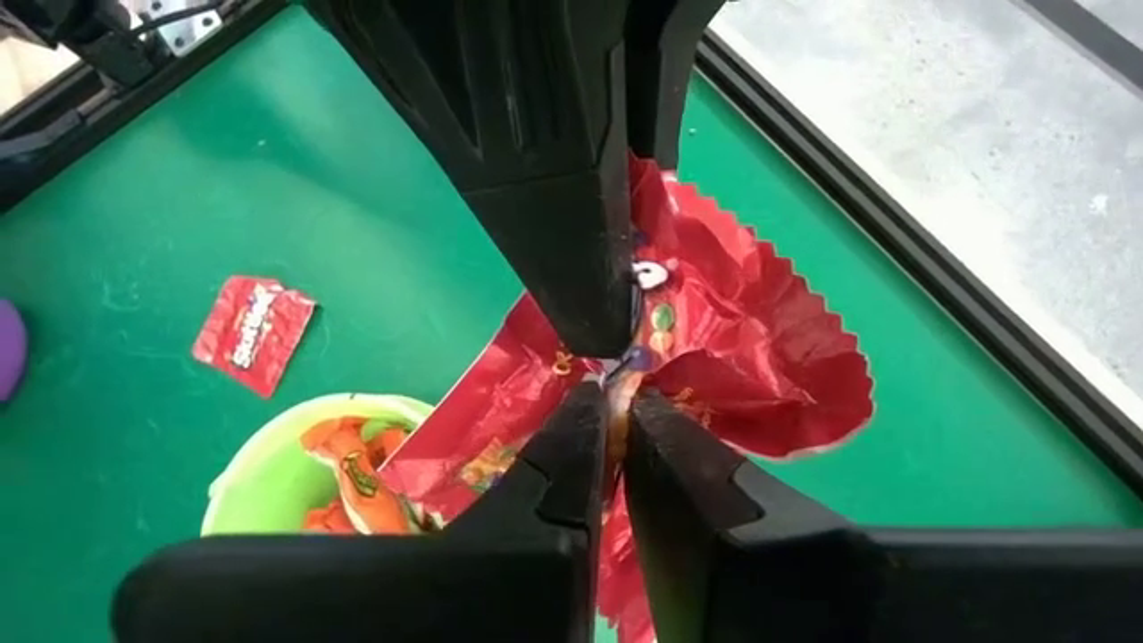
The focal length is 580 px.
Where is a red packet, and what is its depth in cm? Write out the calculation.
Pixel: (252, 331)
Edge pixels: (231, 374), (276, 283)
Apparent size = √((276 - 231)² + (374 - 283)²) = 102 px
True size ≈ 7.7 cm
Depth = focal length · true size / apparent size = 580 · 7.7 / 102 = 43.8 cm
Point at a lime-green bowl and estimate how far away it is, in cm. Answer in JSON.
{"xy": [275, 483], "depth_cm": 32.2}
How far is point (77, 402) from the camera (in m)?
0.45
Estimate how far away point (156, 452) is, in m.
0.43
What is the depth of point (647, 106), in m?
0.10
